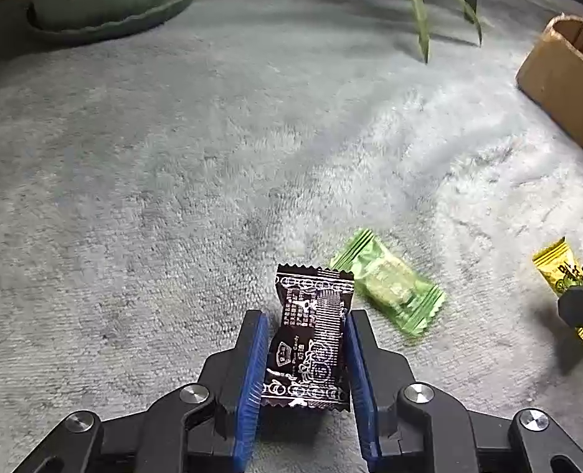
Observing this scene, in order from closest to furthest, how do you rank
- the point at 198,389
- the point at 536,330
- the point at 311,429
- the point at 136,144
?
the point at 198,389, the point at 311,429, the point at 536,330, the point at 136,144

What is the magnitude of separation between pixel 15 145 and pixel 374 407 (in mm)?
217

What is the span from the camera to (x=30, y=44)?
8.65 inches

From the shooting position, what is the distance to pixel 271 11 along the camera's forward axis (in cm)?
26.4

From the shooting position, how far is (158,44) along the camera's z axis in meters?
0.226

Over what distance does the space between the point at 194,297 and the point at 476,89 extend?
0.239 metres

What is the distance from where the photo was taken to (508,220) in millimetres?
183

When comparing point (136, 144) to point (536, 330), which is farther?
point (136, 144)

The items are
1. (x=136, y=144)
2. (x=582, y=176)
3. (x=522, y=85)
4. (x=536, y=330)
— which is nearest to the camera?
(x=536, y=330)

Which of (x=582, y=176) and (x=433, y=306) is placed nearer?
(x=433, y=306)

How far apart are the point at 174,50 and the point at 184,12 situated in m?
0.059

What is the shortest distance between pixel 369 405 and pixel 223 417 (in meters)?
0.032

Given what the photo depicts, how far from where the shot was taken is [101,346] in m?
0.129

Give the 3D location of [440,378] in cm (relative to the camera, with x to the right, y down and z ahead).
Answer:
(5.9, 5.7, 13.8)

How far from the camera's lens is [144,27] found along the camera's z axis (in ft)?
0.757

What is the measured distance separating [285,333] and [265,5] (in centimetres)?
26.1

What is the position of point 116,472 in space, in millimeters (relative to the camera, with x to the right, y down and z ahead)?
(-39, 52, 66)

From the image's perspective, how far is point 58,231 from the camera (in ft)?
0.493

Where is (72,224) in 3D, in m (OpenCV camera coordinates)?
(-0.099, -0.005, 0.153)

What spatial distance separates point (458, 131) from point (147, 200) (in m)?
0.182

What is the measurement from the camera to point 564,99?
8.77 inches

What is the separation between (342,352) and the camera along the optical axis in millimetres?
122

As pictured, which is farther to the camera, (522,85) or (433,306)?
(522,85)
